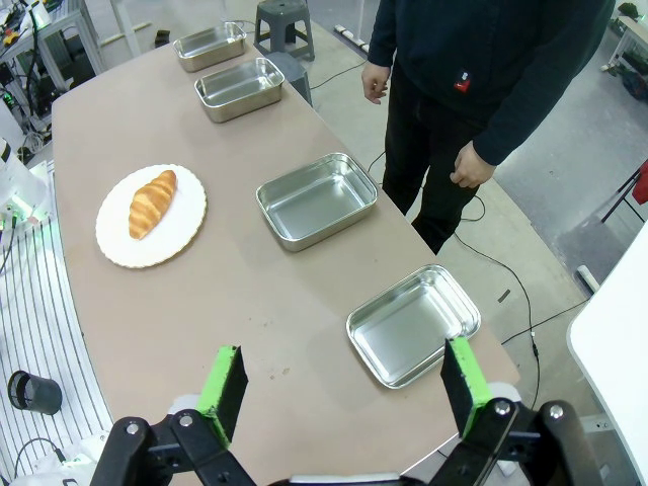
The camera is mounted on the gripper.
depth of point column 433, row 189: 1.033 m
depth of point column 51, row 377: 0.611 m
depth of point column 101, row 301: 0.556 m
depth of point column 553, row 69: 0.487 m
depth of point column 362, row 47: 2.375 m
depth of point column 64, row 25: 1.273 m
